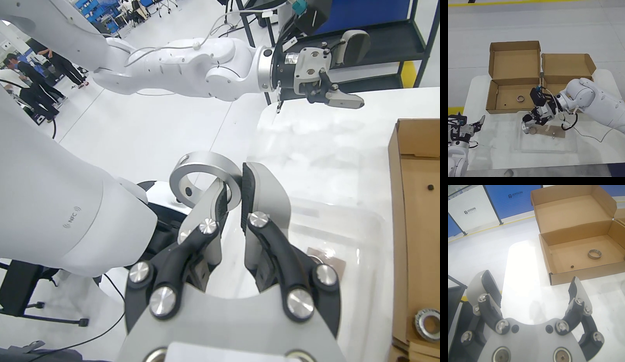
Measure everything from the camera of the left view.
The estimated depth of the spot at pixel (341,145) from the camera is 0.354m.
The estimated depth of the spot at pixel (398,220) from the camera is 0.240m.
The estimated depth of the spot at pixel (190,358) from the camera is 0.048m.
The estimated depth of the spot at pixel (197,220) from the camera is 0.094m.
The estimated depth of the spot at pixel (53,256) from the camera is 0.362m.
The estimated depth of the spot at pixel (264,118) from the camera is 0.475m.
